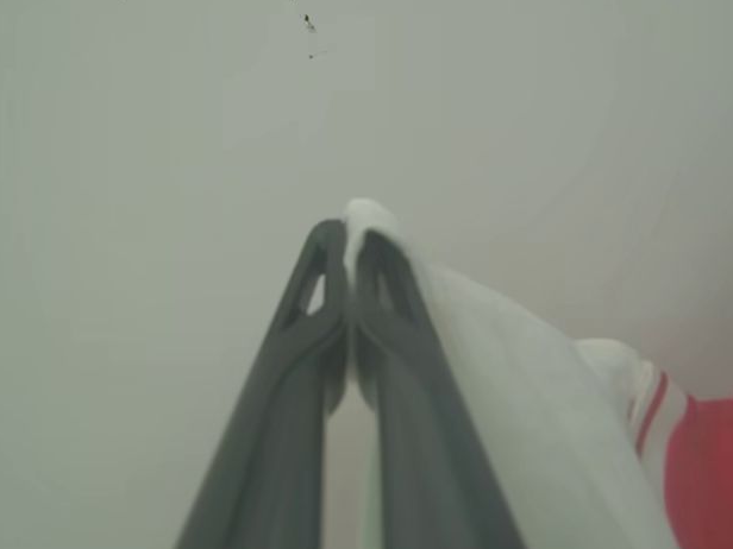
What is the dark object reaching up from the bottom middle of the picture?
It is a two-fingered gripper.
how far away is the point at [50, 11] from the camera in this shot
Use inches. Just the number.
13.2
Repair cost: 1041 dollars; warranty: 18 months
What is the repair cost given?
1041 dollars
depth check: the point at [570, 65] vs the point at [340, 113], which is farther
point at [570, 65]
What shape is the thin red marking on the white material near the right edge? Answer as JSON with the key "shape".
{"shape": "stripe"}
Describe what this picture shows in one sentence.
A dark grey two-fingered gripper pinches a piece of white fabric in front of a plain pale surface, with some red and white material at the lower right.
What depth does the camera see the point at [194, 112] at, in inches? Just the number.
14.2
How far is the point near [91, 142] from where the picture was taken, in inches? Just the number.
13.9
